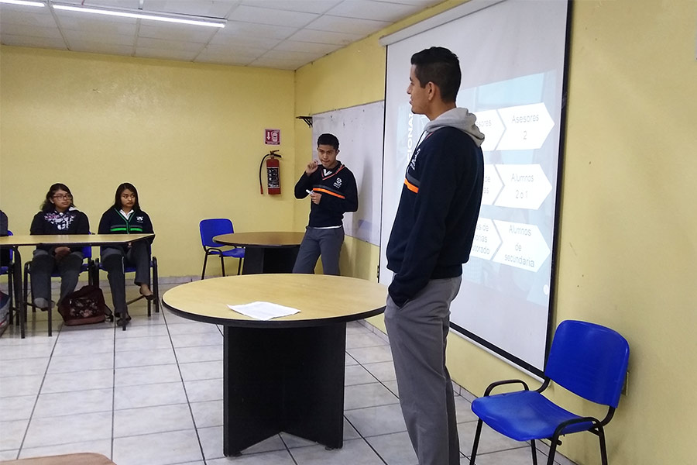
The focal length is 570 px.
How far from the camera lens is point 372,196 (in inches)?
202

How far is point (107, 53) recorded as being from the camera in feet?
21.4

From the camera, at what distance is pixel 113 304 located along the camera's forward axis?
5.48 metres

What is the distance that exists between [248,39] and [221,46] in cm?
51

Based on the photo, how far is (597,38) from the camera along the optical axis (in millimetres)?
2617

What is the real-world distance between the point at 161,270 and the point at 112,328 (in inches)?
79.4

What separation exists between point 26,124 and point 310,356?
205 inches

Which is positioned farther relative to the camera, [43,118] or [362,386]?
[43,118]

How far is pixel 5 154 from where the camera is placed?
6355mm

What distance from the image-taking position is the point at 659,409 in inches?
90.7

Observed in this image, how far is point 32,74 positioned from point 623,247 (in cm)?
641

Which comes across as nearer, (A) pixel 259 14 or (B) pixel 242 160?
(A) pixel 259 14

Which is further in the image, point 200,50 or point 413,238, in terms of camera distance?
point 200,50

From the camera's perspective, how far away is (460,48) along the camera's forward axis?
12.1 ft

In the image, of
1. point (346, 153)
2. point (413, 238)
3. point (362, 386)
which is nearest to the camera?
point (413, 238)

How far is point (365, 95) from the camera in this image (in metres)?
5.29

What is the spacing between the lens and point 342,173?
5172 mm

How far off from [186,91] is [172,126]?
0.47 m

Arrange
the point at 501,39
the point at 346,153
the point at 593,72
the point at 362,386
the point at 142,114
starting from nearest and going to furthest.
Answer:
the point at 593,72
the point at 501,39
the point at 362,386
the point at 346,153
the point at 142,114

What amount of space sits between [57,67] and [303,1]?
373cm

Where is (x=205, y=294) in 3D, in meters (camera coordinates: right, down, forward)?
(-0.72, 0.31, 2.86)

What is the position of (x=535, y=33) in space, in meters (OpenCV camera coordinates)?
(0.98, -1.04, 2.99)

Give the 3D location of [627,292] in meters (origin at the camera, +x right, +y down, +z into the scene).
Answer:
(1.21, 0.26, 2.46)
